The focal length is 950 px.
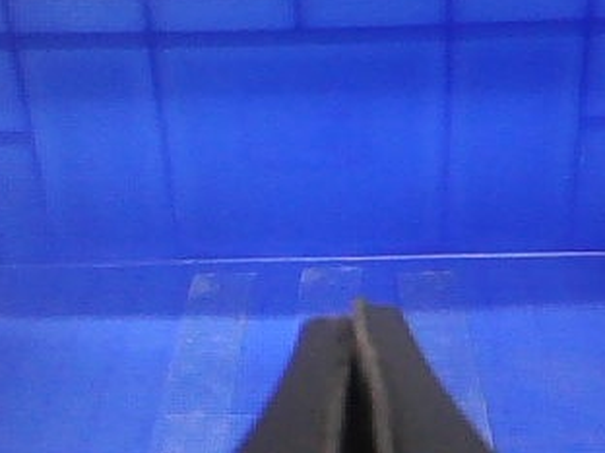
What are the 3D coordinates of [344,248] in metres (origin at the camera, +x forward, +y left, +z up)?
(0.481, -0.021, -0.011)

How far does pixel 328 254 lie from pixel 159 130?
0.105m

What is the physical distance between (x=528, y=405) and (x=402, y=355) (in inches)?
12.11

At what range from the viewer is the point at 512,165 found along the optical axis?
17.78 inches

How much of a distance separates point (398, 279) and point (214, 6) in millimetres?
159

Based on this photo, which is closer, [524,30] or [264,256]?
[524,30]

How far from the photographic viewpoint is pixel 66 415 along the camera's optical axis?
1.338ft

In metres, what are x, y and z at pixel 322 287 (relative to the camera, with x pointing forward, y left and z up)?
(0.466, -0.010, -0.029)

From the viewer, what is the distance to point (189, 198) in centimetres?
47.1

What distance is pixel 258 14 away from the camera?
0.420 meters

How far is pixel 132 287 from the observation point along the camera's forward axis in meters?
0.477

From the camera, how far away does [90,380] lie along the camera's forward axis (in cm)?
42.4

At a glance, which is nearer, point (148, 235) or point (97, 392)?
point (97, 392)

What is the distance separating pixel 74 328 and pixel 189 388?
7.2 centimetres

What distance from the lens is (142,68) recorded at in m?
0.437

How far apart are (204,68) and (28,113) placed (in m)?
0.087

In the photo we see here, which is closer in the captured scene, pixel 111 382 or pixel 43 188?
pixel 111 382

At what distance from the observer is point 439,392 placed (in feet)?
0.314

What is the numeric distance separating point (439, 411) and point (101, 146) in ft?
1.272

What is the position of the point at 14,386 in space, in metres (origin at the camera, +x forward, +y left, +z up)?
(0.424, 0.122, -0.067)

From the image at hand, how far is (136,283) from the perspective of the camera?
47.8 centimetres
